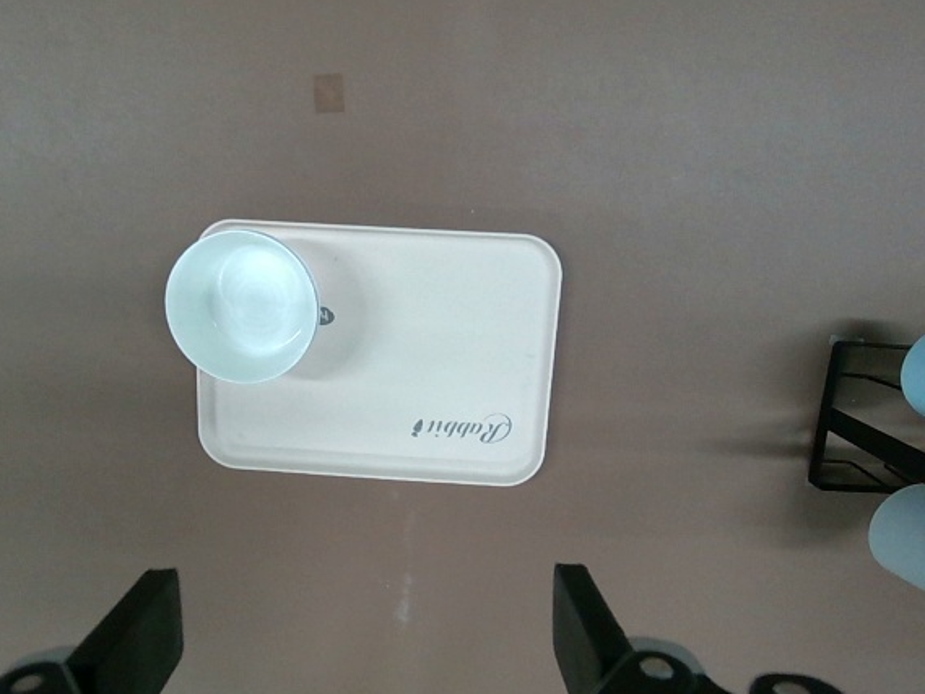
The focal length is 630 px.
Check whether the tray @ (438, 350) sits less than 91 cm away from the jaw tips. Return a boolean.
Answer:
true
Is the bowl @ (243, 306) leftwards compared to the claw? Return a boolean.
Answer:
true
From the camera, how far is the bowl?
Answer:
52.9 cm
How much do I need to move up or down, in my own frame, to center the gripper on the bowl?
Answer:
up: 5.8 cm
